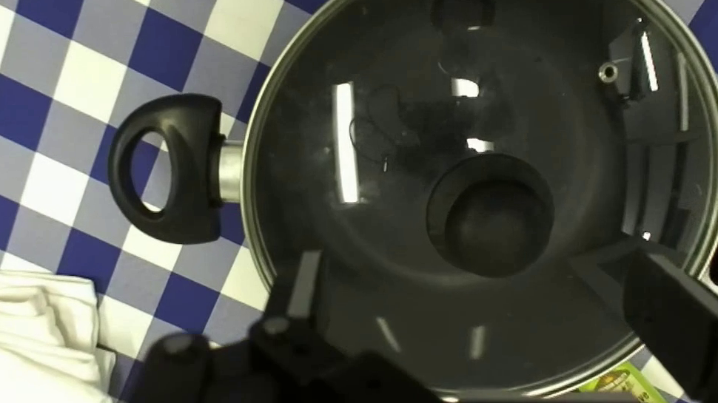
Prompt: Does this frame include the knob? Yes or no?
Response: yes

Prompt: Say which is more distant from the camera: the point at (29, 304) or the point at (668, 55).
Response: the point at (29, 304)

